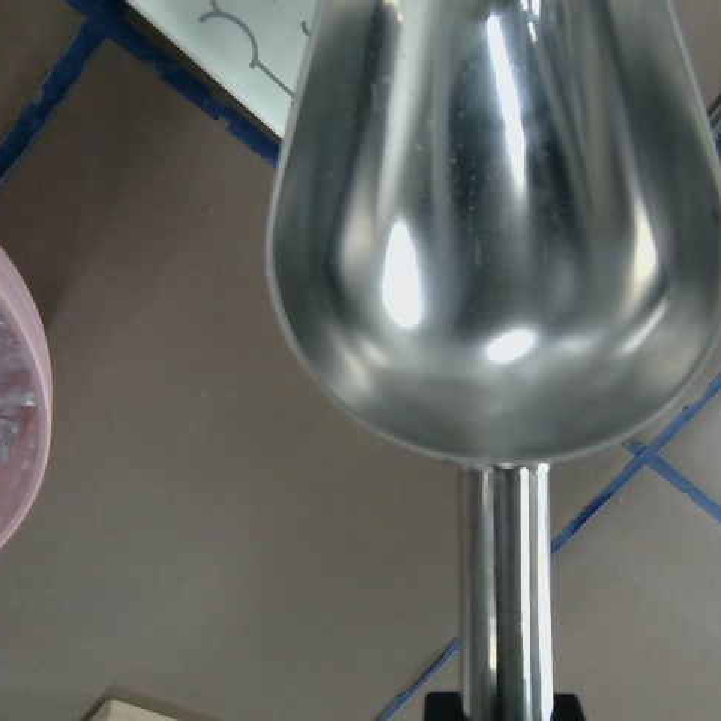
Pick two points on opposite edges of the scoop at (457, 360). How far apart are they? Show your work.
True span ≈ 7.9 cm
Edges: (301, 360), (703, 360)
Span in the image = 703 - 301 = 402 px
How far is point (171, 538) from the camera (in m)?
0.407
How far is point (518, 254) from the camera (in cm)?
12.0
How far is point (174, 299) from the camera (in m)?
0.348
